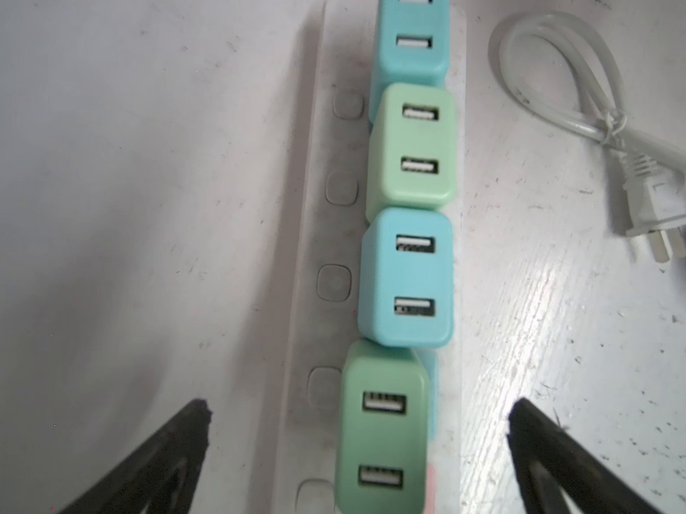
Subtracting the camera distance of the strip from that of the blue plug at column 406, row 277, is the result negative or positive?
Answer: Negative
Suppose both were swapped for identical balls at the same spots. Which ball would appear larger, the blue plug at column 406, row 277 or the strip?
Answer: The blue plug
